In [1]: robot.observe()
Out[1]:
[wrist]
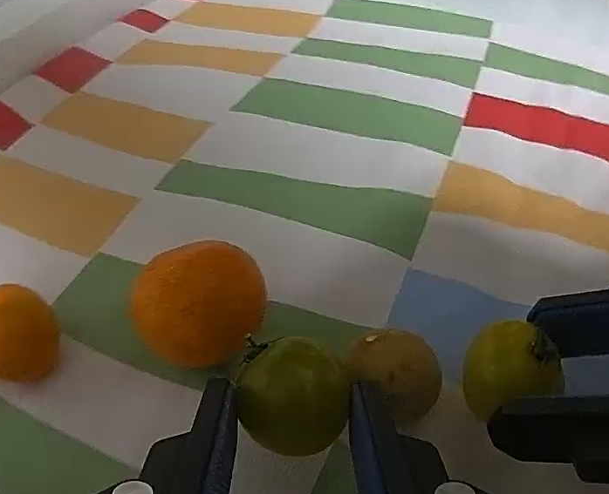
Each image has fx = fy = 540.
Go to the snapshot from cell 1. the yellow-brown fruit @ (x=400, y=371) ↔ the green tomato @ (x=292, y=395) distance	3 centimeters.
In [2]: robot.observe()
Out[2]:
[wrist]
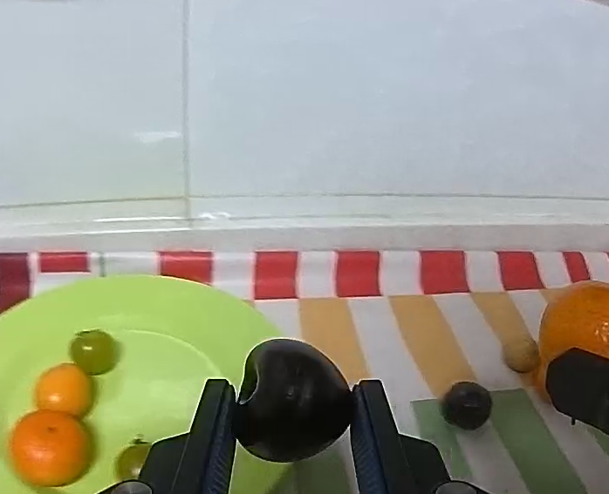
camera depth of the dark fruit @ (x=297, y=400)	11 centimeters.
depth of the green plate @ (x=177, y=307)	35 centimeters.
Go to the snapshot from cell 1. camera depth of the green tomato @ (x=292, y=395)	12 centimeters.
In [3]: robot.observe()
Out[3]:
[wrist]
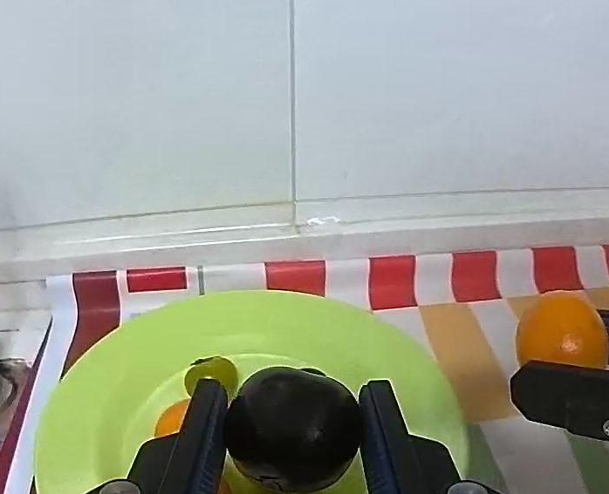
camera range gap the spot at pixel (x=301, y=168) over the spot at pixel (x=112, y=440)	10 centimeters.
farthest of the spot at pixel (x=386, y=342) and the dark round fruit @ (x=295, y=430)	The spot at pixel (x=386, y=342).
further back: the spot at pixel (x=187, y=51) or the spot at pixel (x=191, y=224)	The spot at pixel (x=191, y=224).
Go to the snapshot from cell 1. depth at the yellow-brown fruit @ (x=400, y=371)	13 centimeters.
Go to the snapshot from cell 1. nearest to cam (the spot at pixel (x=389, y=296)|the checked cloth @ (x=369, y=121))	The spot at pixel (x=389, y=296).
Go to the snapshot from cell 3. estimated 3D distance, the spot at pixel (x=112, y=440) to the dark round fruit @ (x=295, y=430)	19 centimeters.
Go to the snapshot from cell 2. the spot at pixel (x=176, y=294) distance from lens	36 centimeters.
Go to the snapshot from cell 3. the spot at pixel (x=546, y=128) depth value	36 centimeters.
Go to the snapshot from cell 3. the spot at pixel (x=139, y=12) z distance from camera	28 centimeters.
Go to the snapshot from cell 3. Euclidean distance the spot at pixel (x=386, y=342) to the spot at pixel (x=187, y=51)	21 centimeters.
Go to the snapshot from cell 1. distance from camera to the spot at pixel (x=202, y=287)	14 centimeters.
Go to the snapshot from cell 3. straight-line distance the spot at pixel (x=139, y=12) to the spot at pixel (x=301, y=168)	15 centimeters.
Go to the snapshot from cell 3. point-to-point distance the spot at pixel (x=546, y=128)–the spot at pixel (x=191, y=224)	27 centimeters.
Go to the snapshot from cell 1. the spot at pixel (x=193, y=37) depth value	34 centimeters.
